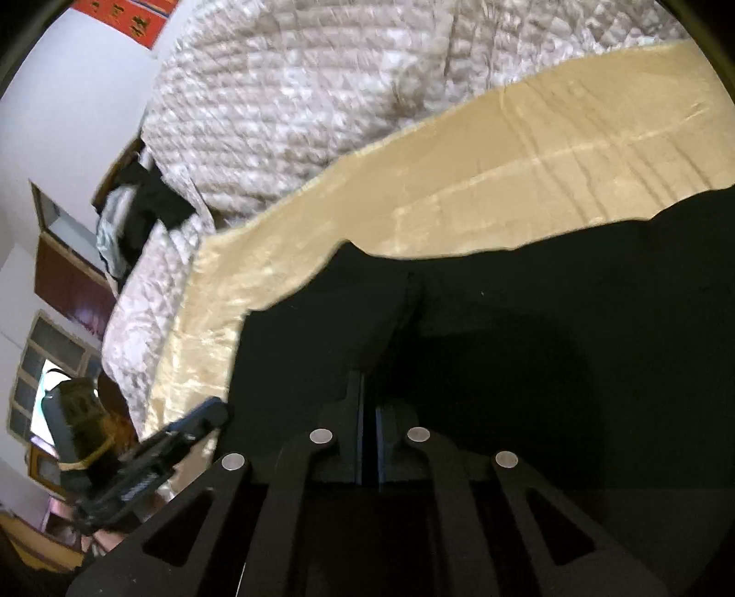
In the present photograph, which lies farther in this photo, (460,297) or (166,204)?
(166,204)

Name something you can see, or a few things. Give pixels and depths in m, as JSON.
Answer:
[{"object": "pants", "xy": [551, 299], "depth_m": 0.098}]

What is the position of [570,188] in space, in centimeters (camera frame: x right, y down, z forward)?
(11.4, -6.6, 11.7)

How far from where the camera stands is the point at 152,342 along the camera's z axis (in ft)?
1.367

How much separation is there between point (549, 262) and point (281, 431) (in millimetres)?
173

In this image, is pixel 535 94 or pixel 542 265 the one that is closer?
pixel 542 265

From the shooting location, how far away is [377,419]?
88 millimetres

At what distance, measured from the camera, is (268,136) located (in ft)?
1.274

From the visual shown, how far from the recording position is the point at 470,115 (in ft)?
0.730

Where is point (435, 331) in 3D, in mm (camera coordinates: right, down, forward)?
(32, 11, 126)

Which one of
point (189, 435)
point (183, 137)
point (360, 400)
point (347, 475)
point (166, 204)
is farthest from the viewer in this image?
point (166, 204)

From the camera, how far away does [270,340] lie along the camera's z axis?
8.01 inches

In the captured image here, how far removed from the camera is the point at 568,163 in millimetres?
123

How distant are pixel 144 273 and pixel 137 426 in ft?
1.053

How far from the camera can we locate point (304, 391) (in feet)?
0.530

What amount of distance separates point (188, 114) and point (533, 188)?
0.605 meters

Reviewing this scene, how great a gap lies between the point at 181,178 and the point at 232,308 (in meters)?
0.374

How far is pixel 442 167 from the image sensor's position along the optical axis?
8.05 inches
